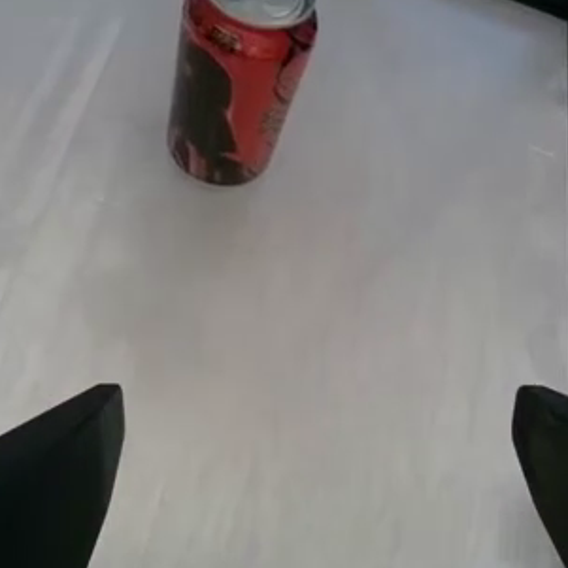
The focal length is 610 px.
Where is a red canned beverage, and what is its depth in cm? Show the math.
Location: (248, 31)
Edges: (178, 61), (300, 76)
Size in pixels = √((300 − 178)² + (76 − 61)²) = 123 px
Actual size ≈ 6.2 cm
Depth = focal length × actual size / size in pixels = 610 × 6.2 / 123 = 30.7 cm
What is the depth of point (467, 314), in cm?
38.0
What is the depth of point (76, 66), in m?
0.391
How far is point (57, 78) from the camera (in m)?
0.384
